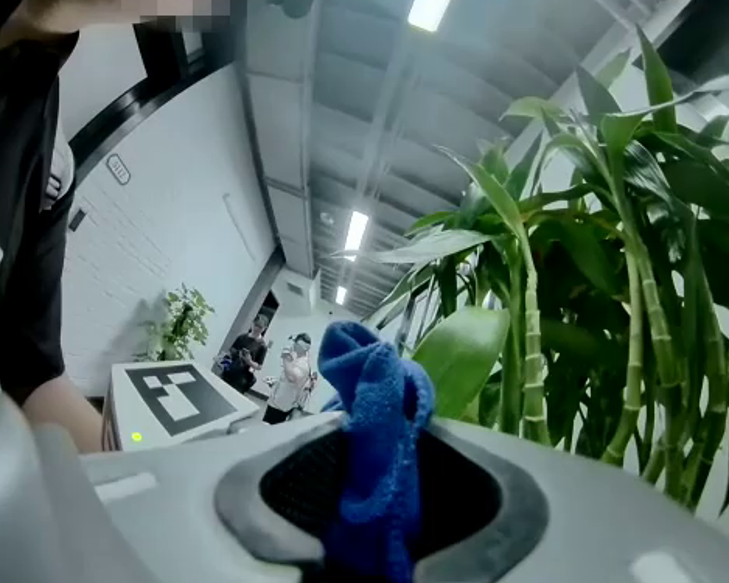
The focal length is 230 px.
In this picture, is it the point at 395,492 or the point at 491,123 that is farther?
the point at 491,123

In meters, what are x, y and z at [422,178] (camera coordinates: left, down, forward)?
(-0.586, -1.201, 2.286)

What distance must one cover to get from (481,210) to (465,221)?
3.0 centimetres

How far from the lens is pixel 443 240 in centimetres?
24.0

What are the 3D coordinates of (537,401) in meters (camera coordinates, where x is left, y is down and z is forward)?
(-0.132, 0.086, 0.142)

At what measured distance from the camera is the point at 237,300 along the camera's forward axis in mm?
3859

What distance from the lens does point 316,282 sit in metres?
5.197

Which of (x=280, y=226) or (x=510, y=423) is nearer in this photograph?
(x=510, y=423)

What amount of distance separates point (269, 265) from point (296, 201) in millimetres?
2122

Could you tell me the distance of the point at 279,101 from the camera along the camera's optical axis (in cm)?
163.4

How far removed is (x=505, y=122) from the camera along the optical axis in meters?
1.443

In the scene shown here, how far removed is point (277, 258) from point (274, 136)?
2939mm

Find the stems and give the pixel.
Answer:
[633, 355]

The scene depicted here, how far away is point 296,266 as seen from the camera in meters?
4.672

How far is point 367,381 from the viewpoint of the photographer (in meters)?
0.094

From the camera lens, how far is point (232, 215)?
2819 millimetres

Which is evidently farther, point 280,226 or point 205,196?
point 280,226

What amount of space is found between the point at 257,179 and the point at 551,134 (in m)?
3.556
